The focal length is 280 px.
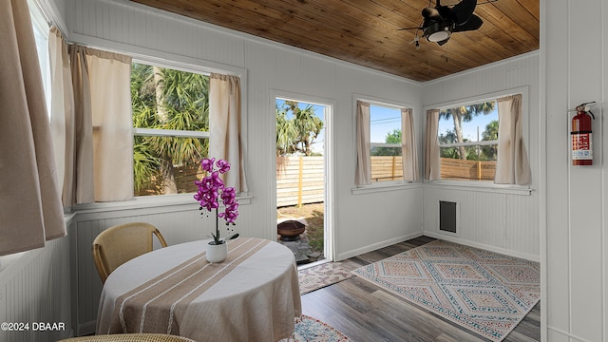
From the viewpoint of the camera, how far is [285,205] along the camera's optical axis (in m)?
5.52

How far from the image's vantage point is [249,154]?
2904mm

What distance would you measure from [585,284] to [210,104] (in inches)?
115

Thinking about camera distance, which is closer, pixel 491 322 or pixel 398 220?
pixel 491 322

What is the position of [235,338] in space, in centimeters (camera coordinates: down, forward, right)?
(73, 121, -30)

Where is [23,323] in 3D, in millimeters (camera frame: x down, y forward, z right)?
(676, 1225, -1245)

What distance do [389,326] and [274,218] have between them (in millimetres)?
1514

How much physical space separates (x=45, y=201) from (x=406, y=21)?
2.98 meters

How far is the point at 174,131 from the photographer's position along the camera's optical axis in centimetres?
254

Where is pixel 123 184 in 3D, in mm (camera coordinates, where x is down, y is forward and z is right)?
(112, 2244, -1471)

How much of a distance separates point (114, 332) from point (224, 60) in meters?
2.39

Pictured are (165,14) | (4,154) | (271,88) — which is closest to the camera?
(4,154)

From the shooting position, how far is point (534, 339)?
6.65ft

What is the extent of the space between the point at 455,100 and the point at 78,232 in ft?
15.9

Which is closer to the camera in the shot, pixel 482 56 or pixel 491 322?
pixel 491 322

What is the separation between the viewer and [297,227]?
4.42 meters

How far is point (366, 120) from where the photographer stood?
391 centimetres

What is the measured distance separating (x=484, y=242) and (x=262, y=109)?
3.66 m

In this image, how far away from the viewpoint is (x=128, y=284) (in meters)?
1.32

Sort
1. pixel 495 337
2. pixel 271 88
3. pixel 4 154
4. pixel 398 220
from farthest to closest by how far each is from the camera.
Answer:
pixel 398 220
pixel 271 88
pixel 495 337
pixel 4 154

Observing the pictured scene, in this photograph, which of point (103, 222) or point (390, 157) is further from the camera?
point (390, 157)

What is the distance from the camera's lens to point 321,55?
347cm

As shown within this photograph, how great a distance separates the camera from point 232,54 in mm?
2801
